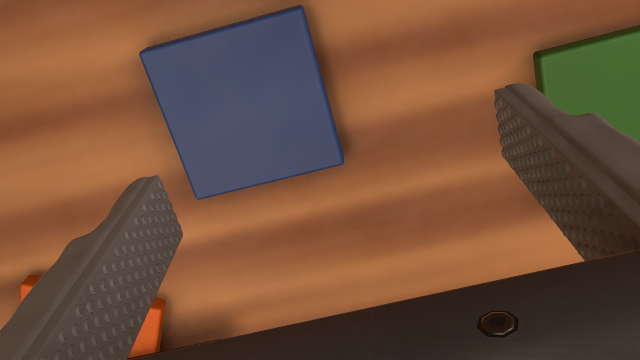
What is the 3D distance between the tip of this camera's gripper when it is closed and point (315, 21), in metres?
0.11

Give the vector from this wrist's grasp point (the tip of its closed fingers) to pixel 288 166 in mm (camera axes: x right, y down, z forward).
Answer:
(-19, -2, 100)

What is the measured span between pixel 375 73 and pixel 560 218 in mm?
157

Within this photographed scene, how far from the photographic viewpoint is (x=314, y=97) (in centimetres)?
27.1

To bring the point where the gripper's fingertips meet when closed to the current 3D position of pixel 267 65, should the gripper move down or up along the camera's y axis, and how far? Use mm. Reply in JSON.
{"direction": "up", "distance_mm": 49}

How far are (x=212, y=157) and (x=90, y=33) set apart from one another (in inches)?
3.25

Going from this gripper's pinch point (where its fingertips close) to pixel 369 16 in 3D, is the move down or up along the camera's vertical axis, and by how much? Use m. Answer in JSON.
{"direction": "up", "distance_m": 0.073}

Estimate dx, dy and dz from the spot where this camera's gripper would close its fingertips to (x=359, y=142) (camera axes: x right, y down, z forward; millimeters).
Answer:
(17, -15, 107)

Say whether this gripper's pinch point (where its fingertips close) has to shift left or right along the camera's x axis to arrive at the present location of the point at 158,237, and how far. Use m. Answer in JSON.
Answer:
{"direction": "left", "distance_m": 0.053}

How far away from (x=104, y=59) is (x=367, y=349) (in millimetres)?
248

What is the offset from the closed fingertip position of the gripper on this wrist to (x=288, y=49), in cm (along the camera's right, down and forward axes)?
(-1.8, -5.6, 7.6)

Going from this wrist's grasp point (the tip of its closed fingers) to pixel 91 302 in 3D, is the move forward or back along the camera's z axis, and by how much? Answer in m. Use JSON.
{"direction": "back", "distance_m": 0.057}

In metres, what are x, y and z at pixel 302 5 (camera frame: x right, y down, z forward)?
(-0.008, -0.082, 0.265)

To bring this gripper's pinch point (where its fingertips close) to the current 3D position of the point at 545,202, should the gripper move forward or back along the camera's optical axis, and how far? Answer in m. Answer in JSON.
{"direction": "back", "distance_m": 0.041}

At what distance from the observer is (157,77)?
0.876 ft

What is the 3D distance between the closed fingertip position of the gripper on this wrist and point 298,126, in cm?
9.4

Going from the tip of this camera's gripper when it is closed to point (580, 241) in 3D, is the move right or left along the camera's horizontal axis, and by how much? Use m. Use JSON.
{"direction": "right", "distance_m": 0.055}

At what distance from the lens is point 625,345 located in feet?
0.19

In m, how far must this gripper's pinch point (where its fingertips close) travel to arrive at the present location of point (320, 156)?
0.10

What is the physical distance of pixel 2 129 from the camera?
0.29 m
